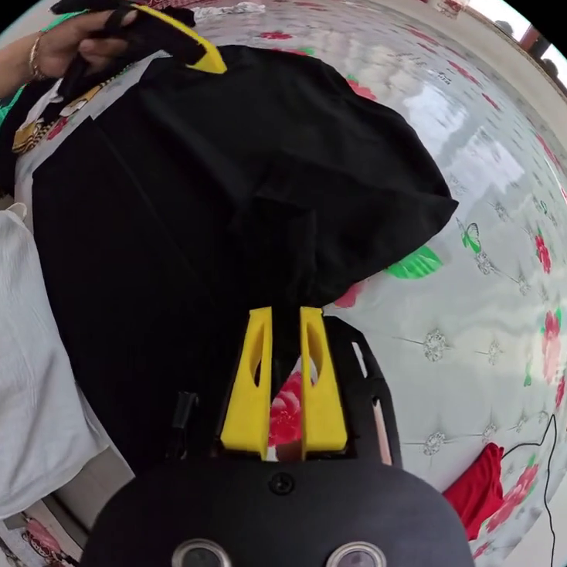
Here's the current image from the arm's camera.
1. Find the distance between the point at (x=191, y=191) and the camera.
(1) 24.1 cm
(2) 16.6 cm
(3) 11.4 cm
1
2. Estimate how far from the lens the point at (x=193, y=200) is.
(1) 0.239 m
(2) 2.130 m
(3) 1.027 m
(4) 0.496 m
1
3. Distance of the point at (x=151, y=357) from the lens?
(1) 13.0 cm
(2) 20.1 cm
2
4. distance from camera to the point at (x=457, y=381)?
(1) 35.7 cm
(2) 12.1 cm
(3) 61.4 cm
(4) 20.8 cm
4
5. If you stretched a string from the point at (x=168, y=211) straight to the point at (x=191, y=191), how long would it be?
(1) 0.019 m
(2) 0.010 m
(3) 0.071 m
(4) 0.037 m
4
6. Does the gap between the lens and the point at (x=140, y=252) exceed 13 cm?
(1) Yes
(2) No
1
